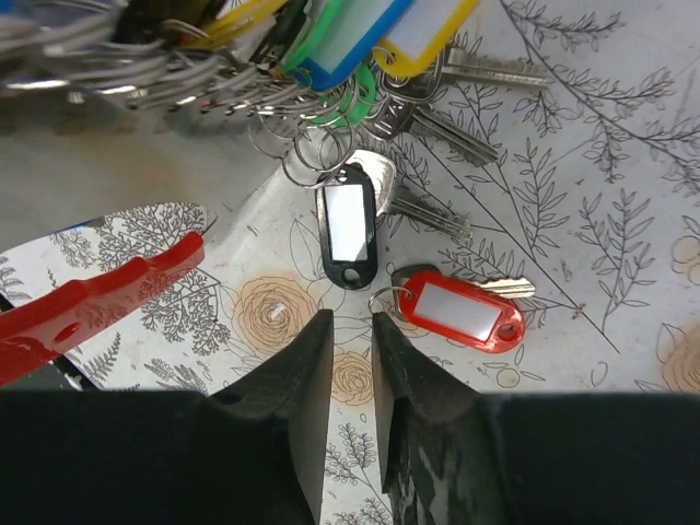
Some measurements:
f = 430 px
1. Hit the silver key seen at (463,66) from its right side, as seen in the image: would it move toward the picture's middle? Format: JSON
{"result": "yes"}
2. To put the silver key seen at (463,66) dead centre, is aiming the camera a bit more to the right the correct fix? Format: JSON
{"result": "yes"}
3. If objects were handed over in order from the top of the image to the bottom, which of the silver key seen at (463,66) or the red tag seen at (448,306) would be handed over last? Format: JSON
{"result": "the red tag"}
